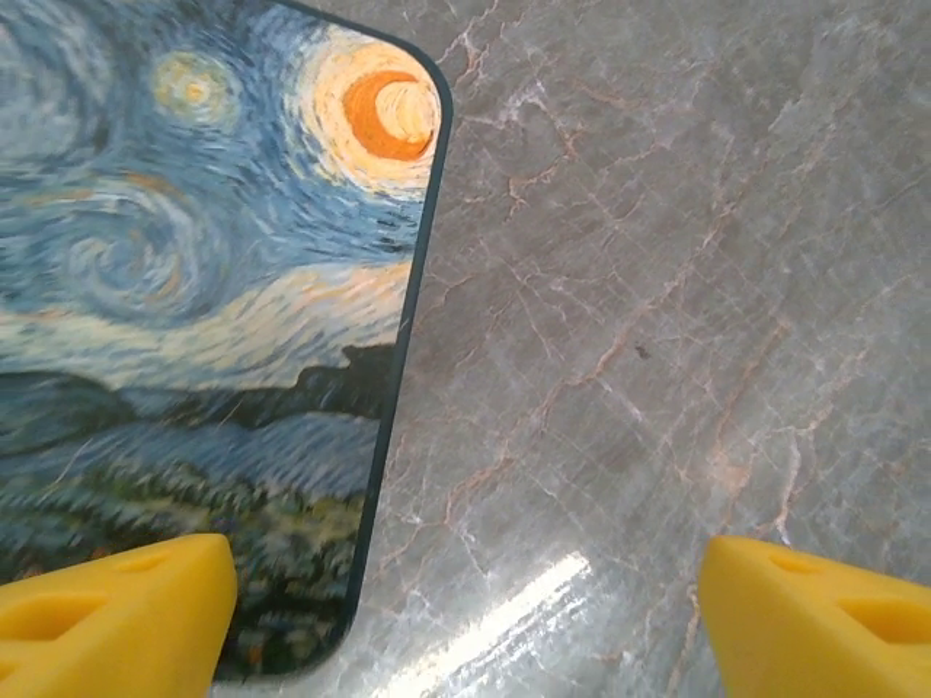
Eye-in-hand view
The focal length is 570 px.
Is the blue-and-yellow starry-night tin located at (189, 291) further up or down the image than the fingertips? Up
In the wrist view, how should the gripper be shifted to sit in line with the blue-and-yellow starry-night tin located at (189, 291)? 5.0 centimeters left and 3.7 centimeters up
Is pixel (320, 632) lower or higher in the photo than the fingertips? Lower
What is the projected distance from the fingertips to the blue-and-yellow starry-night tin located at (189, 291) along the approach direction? Roughly 2.7 centimeters
